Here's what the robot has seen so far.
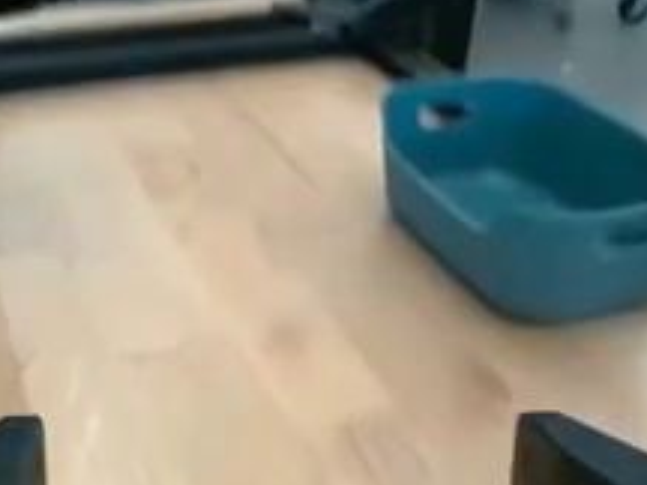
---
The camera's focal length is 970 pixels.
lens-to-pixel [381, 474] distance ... 35.6 cm.
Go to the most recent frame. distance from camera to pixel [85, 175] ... 54.6 cm.
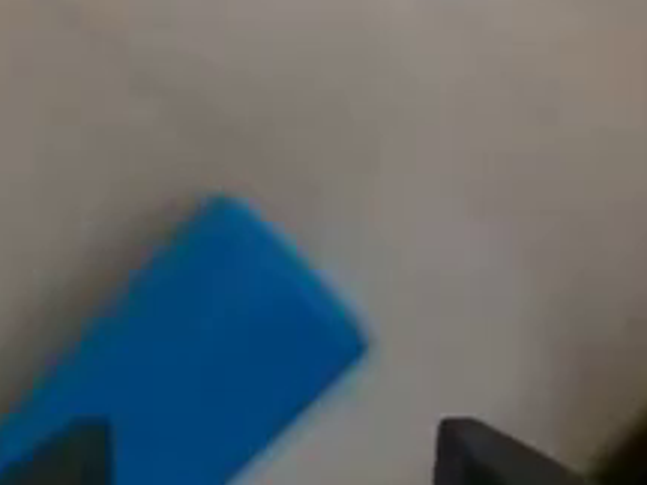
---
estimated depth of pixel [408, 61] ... 13.7 cm.
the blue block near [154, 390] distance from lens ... 12.7 cm.
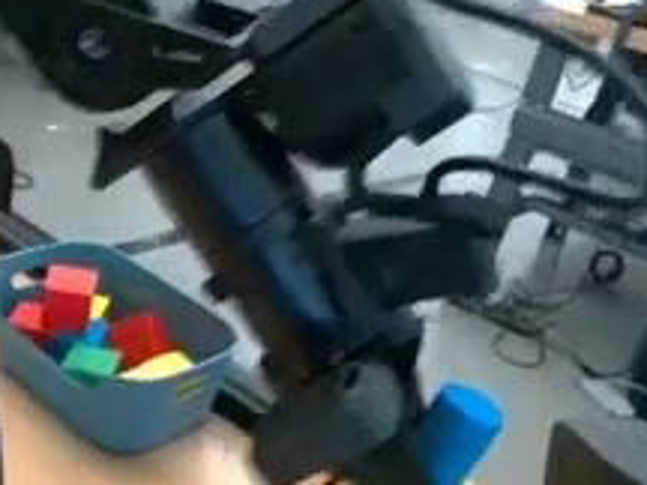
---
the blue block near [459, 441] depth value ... 42.9 cm.
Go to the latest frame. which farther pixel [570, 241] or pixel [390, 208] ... Pixel [570, 241].
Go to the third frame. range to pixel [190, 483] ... 53.7 cm.
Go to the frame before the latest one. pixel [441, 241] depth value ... 14.9 cm.
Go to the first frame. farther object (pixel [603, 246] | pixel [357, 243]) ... Pixel [357, 243].
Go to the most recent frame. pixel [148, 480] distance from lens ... 53.0 cm.
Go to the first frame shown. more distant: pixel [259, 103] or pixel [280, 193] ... Pixel [259, 103].
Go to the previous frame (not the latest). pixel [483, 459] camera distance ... 9.6 cm.
